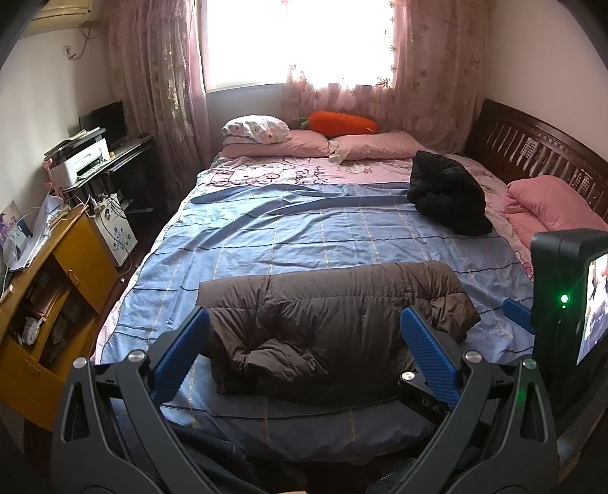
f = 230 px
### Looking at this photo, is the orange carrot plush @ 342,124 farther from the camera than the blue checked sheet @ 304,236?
Yes.

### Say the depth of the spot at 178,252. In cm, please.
67.6 cm.

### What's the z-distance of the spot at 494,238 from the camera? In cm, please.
71.8 cm.

